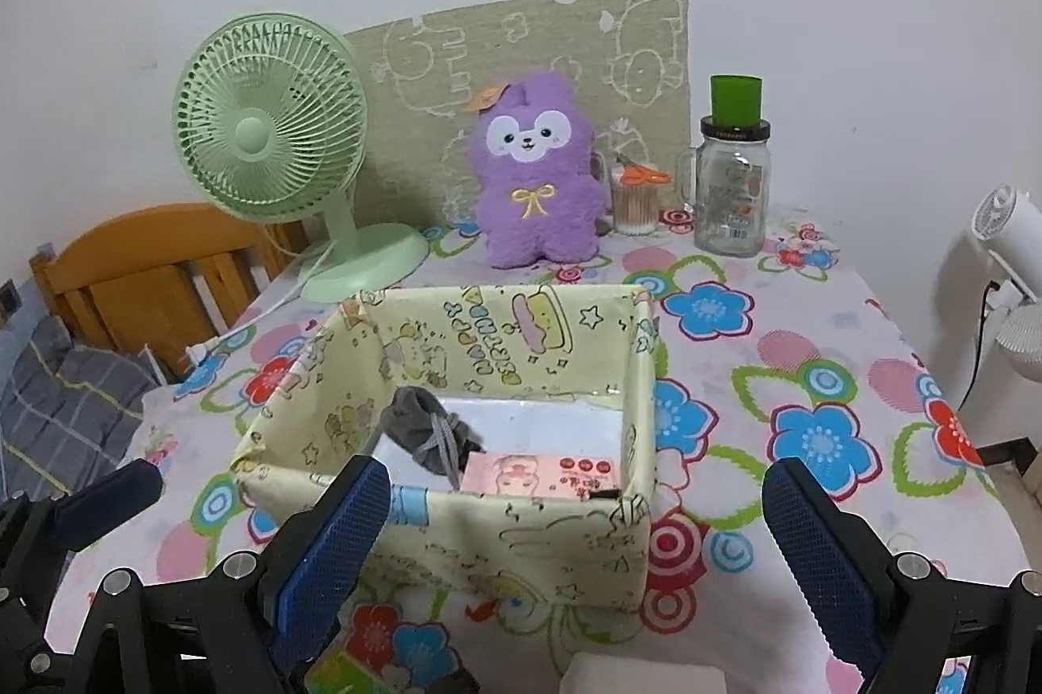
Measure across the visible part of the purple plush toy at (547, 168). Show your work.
Real span ≈ 12.2 cm
Edges: (478, 178), (590, 163)
Span in the image = √((590 - 478)² + (178 - 163)²) = 113 px
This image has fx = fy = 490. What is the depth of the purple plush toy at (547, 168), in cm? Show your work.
Depth = focal length × real span / span in the image = 490 × 12.2 / 113 = 52.9 cm
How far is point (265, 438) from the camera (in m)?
0.212
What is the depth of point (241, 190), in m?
0.386
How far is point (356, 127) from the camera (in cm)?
39.9
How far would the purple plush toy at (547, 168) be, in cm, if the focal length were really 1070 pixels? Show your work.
Depth = focal length × real span / span in the image = 1070 × 12.2 / 113 = 115.5 cm
